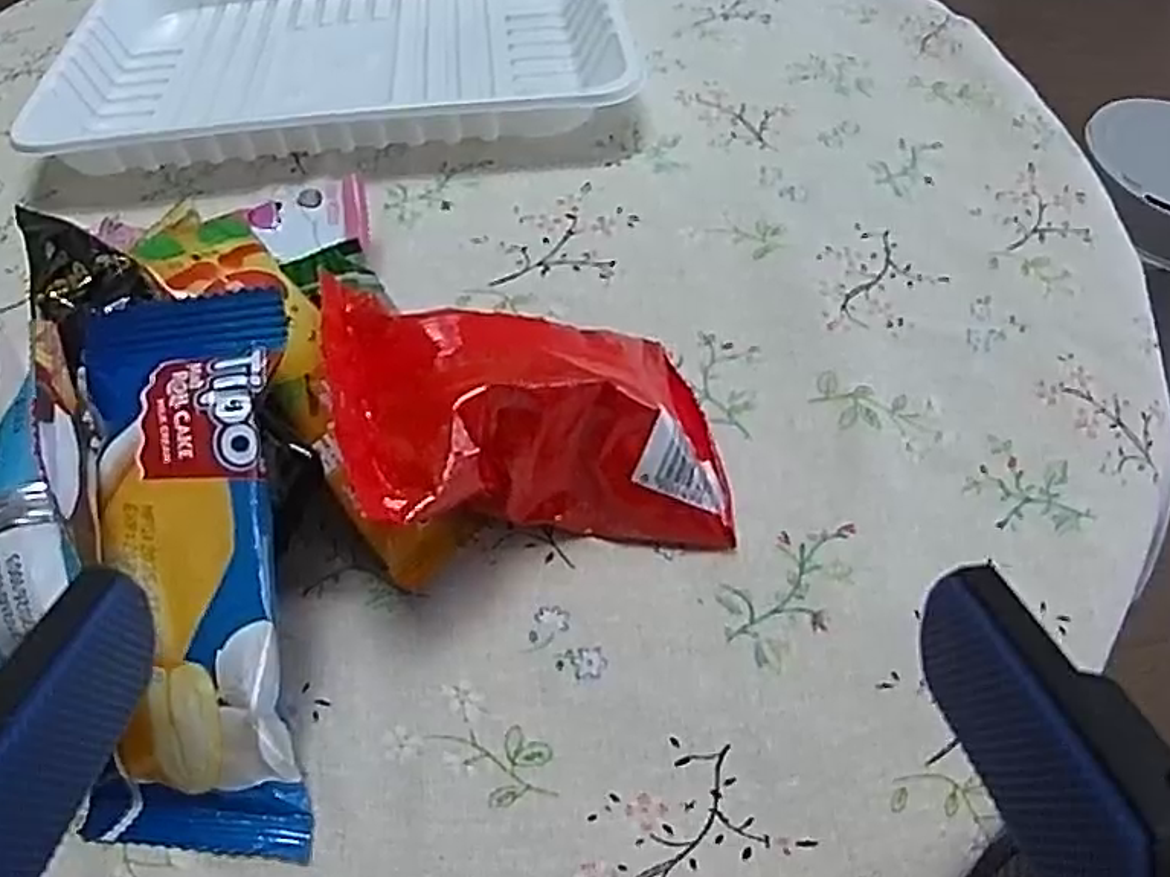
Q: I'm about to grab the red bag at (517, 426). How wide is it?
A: 5.4 centimetres
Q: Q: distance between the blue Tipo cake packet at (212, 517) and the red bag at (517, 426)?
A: 7.4 centimetres
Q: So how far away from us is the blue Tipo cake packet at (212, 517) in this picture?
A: 19.3 centimetres
